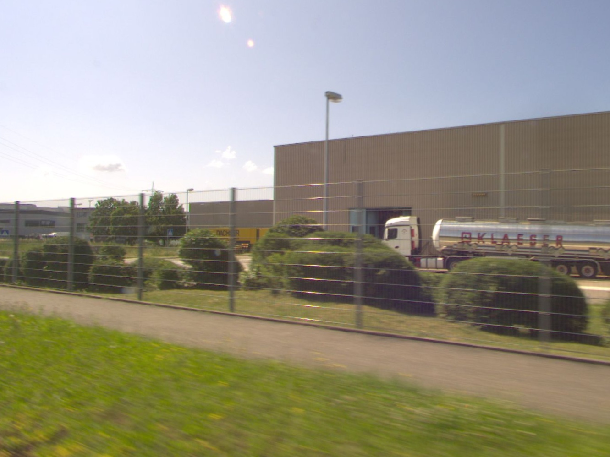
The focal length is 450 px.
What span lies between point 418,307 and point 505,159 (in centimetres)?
2475

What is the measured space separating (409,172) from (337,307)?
26.7 m

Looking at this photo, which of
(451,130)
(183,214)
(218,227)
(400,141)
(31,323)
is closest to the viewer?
(31,323)

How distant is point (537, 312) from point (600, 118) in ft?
84.4

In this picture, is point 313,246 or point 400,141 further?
point 400,141

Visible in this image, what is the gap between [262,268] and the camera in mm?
12937

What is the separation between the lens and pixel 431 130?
3365cm

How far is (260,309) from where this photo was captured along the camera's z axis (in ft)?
32.6

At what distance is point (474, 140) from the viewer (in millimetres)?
31820

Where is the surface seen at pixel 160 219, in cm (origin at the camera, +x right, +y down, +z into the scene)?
(-276, -16, 908)

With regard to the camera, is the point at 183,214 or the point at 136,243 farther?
the point at 136,243

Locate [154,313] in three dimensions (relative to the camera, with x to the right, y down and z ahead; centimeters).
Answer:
(-252, 140, 801)

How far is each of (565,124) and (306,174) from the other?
20950mm

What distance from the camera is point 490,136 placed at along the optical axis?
102 feet

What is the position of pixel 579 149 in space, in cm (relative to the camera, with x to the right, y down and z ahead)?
(1816, -503, 2790)

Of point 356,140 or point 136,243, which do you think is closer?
point 136,243

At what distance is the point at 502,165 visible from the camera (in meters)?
30.7

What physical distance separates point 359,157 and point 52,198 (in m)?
28.1

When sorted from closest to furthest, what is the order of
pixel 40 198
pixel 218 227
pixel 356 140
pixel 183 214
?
pixel 218 227 < pixel 183 214 < pixel 40 198 < pixel 356 140

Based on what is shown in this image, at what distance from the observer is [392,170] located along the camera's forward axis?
35415 millimetres

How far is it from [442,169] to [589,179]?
994 cm

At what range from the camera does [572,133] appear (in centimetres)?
2819

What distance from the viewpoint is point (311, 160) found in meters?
39.7
